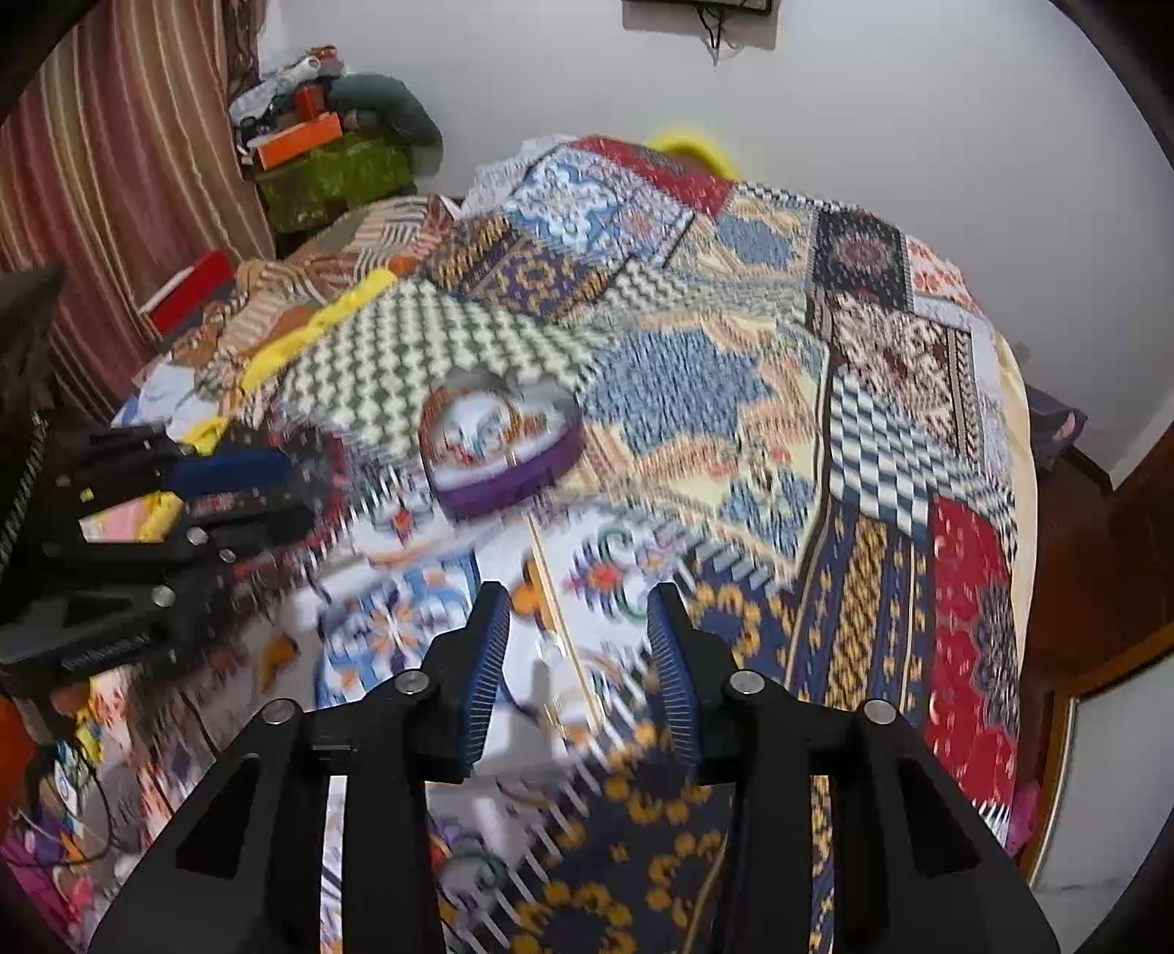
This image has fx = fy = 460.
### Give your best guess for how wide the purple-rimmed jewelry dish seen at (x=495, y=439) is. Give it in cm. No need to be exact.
Approximately 9 cm

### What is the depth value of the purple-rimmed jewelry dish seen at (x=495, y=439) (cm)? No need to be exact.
Approximately 26 cm

